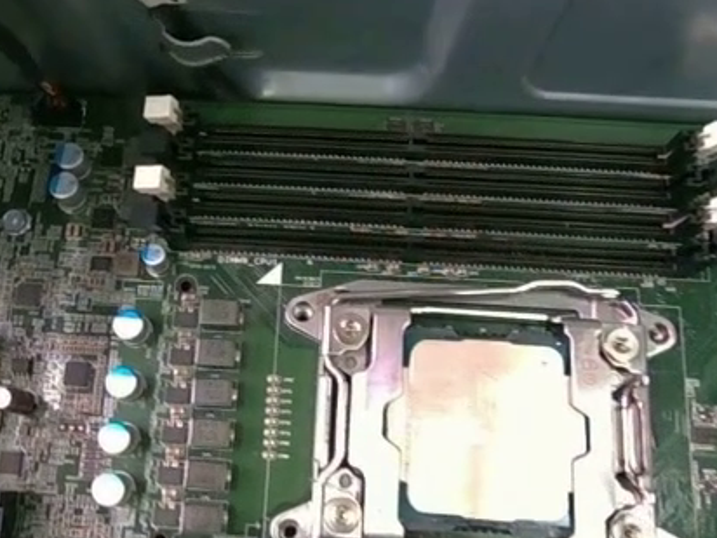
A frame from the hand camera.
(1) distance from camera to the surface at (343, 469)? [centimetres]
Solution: 17.0 cm
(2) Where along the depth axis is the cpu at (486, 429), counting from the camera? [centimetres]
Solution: 17.2 cm
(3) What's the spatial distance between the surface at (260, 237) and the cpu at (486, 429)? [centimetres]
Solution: 7.6 cm
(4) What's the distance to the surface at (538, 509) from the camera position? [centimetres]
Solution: 16.8 cm
